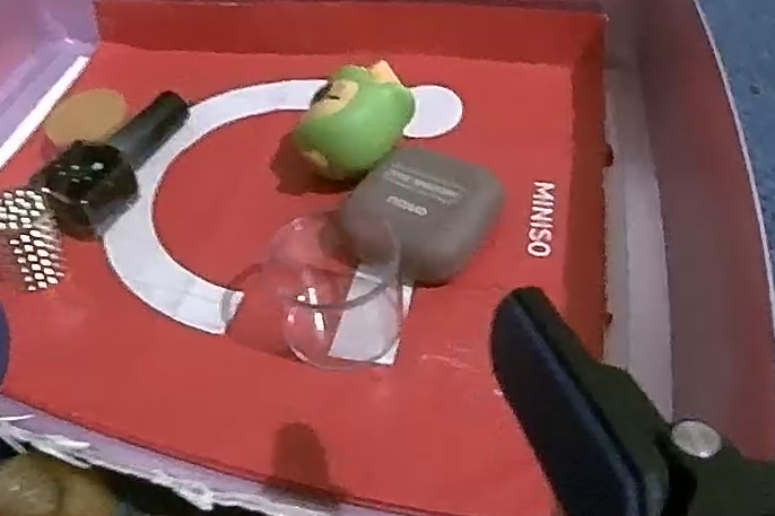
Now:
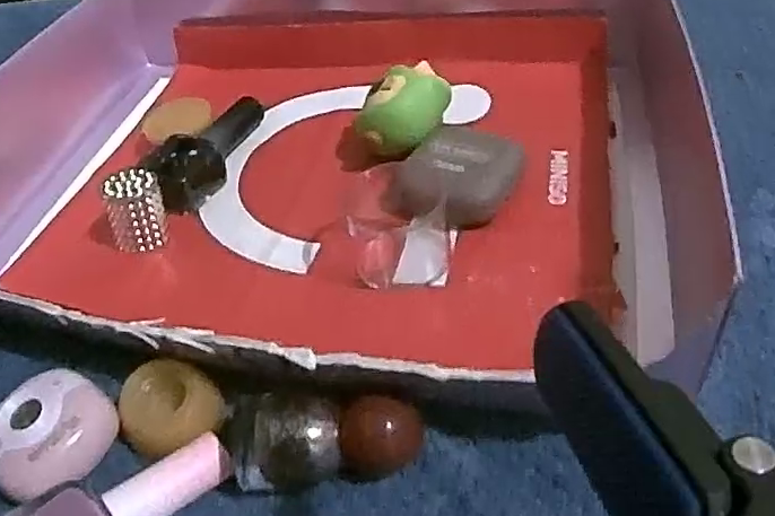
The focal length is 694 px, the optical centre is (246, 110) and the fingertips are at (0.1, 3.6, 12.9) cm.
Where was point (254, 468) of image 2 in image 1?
out of view
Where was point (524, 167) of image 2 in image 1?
[500, 208]
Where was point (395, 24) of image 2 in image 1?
[352, 6]
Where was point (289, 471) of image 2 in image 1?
out of view
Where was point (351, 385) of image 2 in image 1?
out of view
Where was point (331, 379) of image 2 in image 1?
[235, 515]
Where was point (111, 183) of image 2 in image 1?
out of view
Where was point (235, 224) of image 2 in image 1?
[144, 258]
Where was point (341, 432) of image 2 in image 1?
out of view
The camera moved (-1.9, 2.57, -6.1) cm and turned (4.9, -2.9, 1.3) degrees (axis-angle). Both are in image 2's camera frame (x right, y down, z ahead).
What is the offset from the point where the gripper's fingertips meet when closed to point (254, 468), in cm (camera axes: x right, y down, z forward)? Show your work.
Same point in image 1: out of view, so can't triangulate
Estimated depth: about 18.9 cm
Right of the camera: about 0.2 cm
Down from the camera: about 10.7 cm
Offset = (right, down, depth) - fingertips = (0.2, 10.7, 18.9) - (0.1, 3.6, 12.9) = (0.1, 7.1, 6.0) cm
Would the fingertips close on that exact spot? no
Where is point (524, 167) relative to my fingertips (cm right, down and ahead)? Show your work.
Same point in image 1: (500, 208)
Lens distortion: large, but it mostly cancels out here
Corrected for the turn = (500, 208) rotated by (-4.9, 2.9, -1.3) degrees = (548, 266)
Disparity in y = 266 - 167 = 99 px
Pixels from centre = 266 - 110 = 156 px
Depth = (focal length * move down - pixels from centre * move ahead) / disparity = (694 * 2.57 - 156 * (-6.1)) / 99 = (1783.58 - (-951.6)) / 99 = 2735.18 / 99 = 27.6 cm
Right of the camera: about 11.7 cm
Down from the camera: about 2.4 cm
Offset = (right, down, depth) - fingertips = (11.7, 2.4, 27.6) - (0.1, 3.6, 12.9) = (11.6, -1.2, 14.7) cm
Would the fingertips close on that exact spot? no
